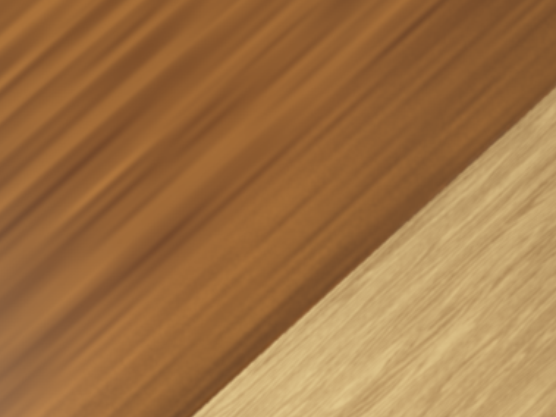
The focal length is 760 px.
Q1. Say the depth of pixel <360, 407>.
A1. ~43.8 inches

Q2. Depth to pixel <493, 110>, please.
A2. ~8.6 inches

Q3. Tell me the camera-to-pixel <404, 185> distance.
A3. ~8.6 inches

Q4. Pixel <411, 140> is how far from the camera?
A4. ~8.5 inches

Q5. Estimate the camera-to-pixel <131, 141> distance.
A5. ~8.1 inches

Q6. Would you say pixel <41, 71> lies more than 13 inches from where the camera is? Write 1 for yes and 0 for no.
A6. 0

